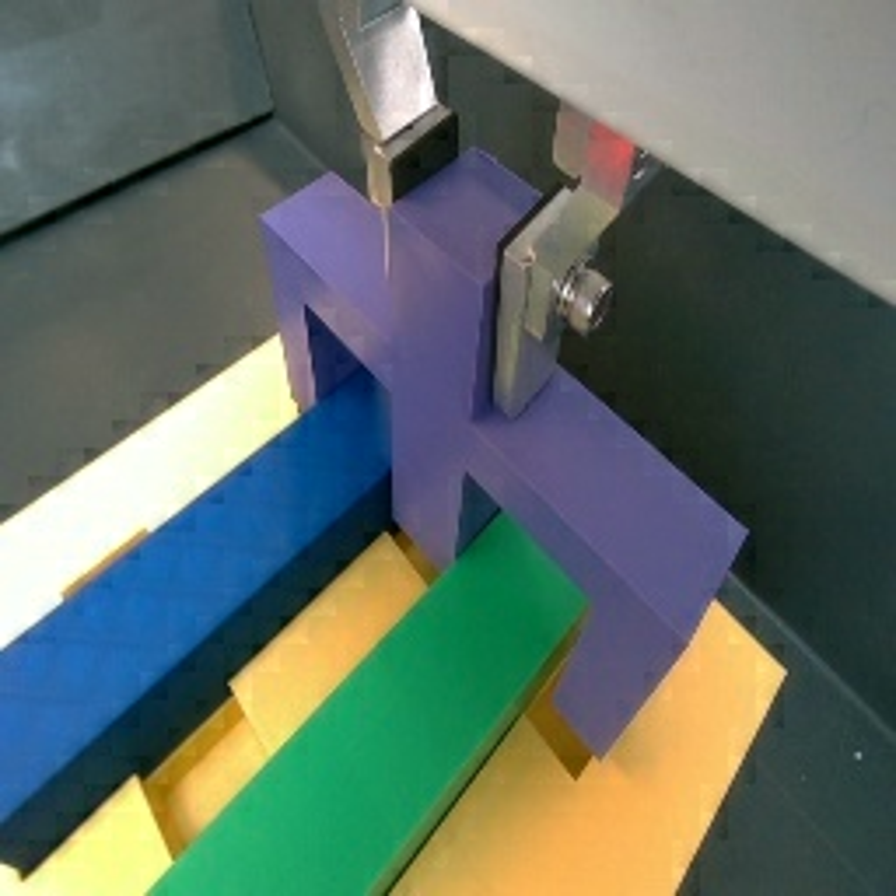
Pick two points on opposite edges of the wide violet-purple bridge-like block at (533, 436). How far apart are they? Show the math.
Actual size: about 15.6 cm
Edges: (320, 179), (693, 629)
Size in the image = sqrt((693 - 320)^2 + (629 - 179)^2) = 584 px
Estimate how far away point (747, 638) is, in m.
0.20
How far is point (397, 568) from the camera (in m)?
0.21
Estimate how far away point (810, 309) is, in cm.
22.3
